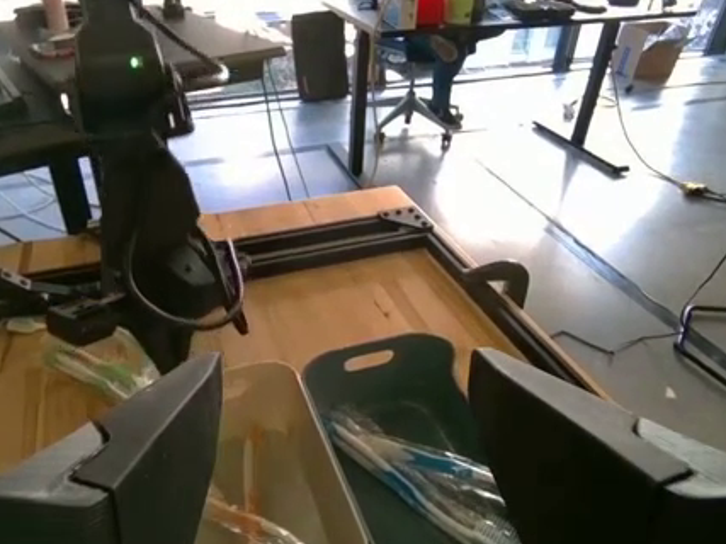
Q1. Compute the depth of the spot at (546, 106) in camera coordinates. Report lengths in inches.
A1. 144.9 in

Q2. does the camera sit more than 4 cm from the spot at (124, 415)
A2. Yes

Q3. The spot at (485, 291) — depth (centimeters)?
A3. 67.7 cm

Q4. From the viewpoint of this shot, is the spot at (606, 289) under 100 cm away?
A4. No

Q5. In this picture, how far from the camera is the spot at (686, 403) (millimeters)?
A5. 1711 mm

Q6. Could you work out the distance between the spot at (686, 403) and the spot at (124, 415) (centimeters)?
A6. 194.1 cm

